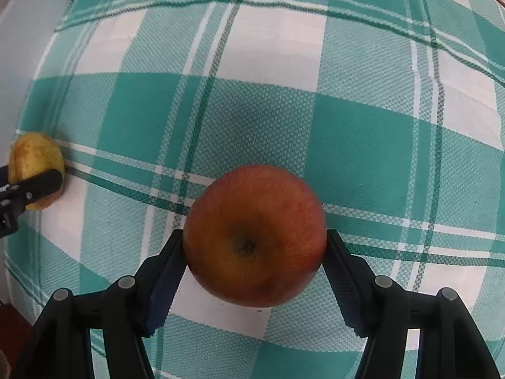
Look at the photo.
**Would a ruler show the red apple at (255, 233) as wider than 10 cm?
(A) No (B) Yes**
A

